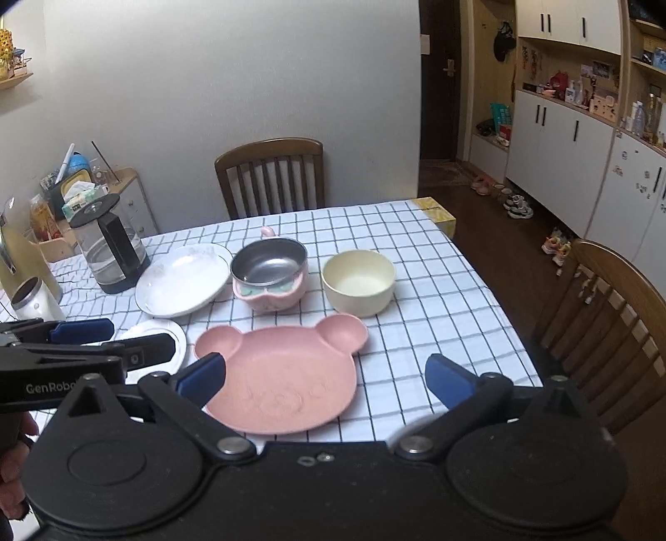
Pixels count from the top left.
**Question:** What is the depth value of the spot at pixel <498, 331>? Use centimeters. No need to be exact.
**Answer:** In this image, the depth of the spot at pixel <498, 331> is roughly 41 cm.

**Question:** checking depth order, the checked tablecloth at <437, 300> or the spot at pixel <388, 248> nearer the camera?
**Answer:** Depth-wise, of the checked tablecloth at <437, 300> and the spot at pixel <388, 248>, the nearer is the checked tablecloth at <437, 300>.

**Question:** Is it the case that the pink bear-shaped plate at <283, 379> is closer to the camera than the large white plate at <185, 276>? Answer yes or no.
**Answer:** Yes.

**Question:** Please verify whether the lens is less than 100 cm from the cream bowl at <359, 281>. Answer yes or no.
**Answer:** Yes.

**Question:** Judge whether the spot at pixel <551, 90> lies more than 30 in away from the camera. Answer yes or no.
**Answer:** Yes.

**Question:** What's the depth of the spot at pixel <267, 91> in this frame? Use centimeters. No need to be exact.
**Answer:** The depth of the spot at pixel <267, 91> is 103 cm.

